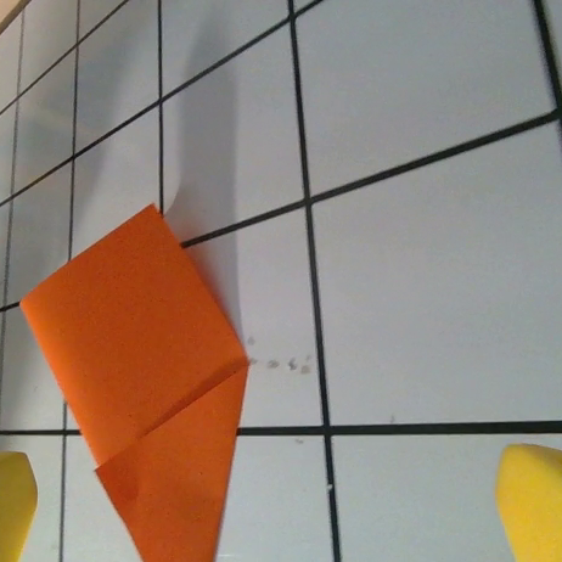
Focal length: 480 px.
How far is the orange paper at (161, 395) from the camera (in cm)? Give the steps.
Physical size ≈ 14.6 cm
Edge pixels: (85, 250), (222, 510)
Size in the image = √((222 - 85)² + (510 - 250)²) = 294 px
Distance = focal length · physical size / size in the image = 480 · 14.6 / 294 = 23.8 cm
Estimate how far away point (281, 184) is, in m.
0.229
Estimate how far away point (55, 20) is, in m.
0.416
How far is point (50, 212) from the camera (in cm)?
37.1
